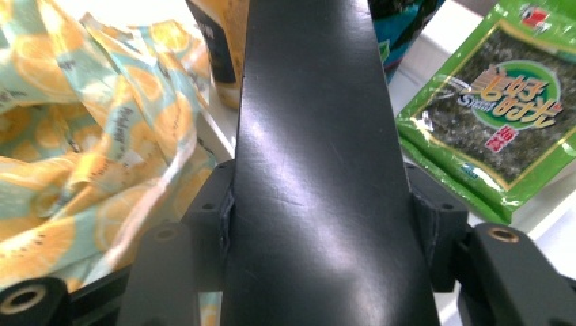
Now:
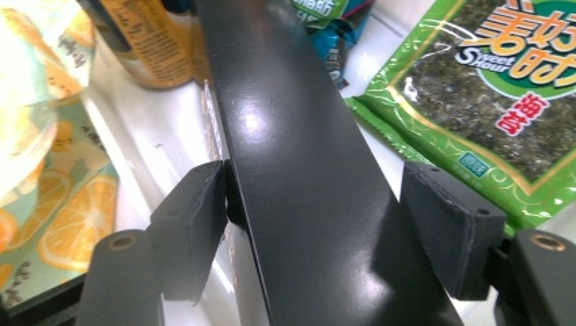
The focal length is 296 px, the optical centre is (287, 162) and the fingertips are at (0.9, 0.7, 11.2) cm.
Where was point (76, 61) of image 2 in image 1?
[199, 88]
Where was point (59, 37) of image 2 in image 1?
[187, 71]
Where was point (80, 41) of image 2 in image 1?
[202, 75]
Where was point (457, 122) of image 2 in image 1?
[459, 143]
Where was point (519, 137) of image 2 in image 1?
[500, 153]
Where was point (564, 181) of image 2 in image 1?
[529, 182]
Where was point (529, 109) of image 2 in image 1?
[505, 135]
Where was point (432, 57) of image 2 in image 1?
[442, 100]
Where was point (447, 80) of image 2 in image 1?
[452, 115]
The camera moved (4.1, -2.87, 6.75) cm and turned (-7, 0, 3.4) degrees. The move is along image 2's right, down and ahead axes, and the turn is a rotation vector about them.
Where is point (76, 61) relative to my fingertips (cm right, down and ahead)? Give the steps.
Same point in image 1: (199, 88)
Lens distortion: small
With the camera's turn undone = (199, 88) rotated by (7, 0, -3.4) degrees = (190, 54)
Shift in x = 190 - 76 = 114 px
Pixels from centre = 190 - 287 = -97 px
Depth = (focal length * move right - pixels from centre * move ahead) / shift = (296 * 4.1 - (-97) * 6.75) / 114 = (1213.6 - (-654.75)) / 114 = 1868.35 / 114 = 16.4 cm
Right of the camera = (x - centre x) * depth / focal length = (76 - 287) * 16.4 / 296 = -11.7 cm
Down from the camera = (y - centre y) * depth / focal length = (61 - 162) * 16.4 / 296 = -5.6 cm
From the fingertips = (right, down, depth) - fingertips = (-11.7, -5.6, 16.4) - (0.9, 0.7, 11.2) = (-12.6, -6.3, 5.2) cm
Between the fingers? no
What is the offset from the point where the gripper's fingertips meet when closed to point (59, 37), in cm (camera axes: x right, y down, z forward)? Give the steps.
Same point in image 1: (187, 71)
Lens distortion: small
With the camera's turn undone = (187, 71) rotated by (7, 0, -3.4) degrees = (176, 36)
Shift in x = 176 - 59 = 117 px
Pixels from centre = 176 - 287 = -111 px
Depth = (focal length * move right - pixels from centre * move ahead) / shift = (296 * 4.1 - (-111) * 6.75) / 117 = (1213.6 - (-749.25)) / 117 = 1962.85 / 117 = 16.8 cm
Right of the camera ~ -13.1 cm
Down from the camera ~ -7.2 cm
From the fingertips = (right, down, depth) - fingertips = (-13.1, -7.2, 16.8) - (0.9, 0.7, 11.2) = (-14.0, -7.9, 5.6) cm
Between the fingers? no
